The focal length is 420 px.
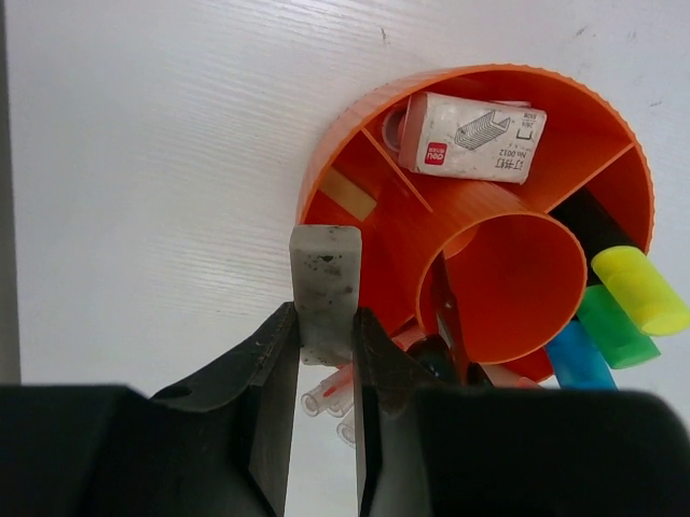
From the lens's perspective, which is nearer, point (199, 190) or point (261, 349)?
point (261, 349)

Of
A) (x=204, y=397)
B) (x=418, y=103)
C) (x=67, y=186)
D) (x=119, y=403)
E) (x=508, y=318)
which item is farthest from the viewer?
(x=67, y=186)

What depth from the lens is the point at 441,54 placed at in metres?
0.224

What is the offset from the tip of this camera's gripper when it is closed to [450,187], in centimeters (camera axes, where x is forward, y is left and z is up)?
(2.0, -4.9, 4.8)

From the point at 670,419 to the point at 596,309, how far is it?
15.9 centimetres

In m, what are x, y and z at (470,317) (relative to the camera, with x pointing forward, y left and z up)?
(0.188, -0.058, -0.023)

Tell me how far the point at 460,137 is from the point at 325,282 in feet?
0.269

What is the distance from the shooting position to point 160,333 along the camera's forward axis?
28.0cm

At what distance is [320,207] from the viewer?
21.1 cm

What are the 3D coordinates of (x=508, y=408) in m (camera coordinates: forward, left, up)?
(0.033, -0.013, -0.011)

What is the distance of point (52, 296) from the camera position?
26.3cm

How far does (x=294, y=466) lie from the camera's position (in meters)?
0.341

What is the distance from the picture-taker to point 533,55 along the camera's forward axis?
0.747ft

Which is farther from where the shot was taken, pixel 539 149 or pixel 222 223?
pixel 222 223

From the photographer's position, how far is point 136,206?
0.800ft

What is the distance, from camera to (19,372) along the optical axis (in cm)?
28.4

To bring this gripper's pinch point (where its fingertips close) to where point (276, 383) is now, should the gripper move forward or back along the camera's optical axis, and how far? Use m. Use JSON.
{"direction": "back", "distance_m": 0.047}

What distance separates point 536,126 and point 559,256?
5.4 cm

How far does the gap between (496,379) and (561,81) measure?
12.7 centimetres

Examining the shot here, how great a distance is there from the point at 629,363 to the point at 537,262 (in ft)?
0.169

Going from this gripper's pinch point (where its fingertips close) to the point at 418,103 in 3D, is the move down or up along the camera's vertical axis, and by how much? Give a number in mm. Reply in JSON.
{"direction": "up", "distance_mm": 78}

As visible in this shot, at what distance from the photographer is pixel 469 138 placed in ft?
0.536

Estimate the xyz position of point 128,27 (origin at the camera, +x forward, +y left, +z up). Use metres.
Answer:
(0.207, 0.105, 0.118)

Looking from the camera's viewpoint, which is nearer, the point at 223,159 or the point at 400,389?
the point at 400,389

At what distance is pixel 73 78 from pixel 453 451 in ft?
0.847

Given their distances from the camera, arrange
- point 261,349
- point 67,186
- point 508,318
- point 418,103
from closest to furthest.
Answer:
point 261,349, point 418,103, point 508,318, point 67,186

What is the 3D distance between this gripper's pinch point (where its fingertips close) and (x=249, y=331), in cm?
14.9
